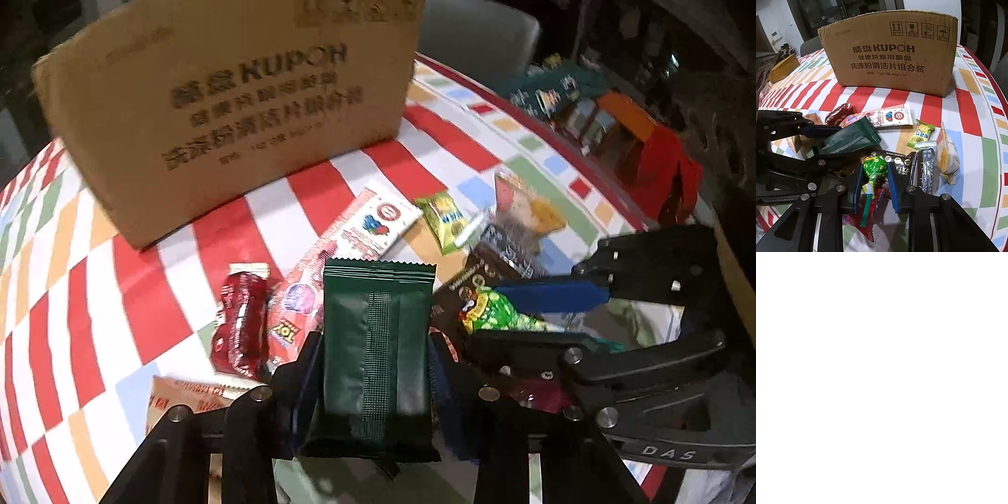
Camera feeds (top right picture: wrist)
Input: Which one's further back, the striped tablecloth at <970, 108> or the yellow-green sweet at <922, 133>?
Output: striped tablecloth
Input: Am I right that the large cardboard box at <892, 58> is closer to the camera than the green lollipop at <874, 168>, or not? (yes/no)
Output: no
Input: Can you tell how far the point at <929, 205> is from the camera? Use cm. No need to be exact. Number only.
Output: 6
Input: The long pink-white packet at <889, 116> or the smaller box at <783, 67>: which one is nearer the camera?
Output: long pink-white packet
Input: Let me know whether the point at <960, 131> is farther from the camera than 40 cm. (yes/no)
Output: no
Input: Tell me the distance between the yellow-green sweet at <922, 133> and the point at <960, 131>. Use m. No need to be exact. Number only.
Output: 0.07
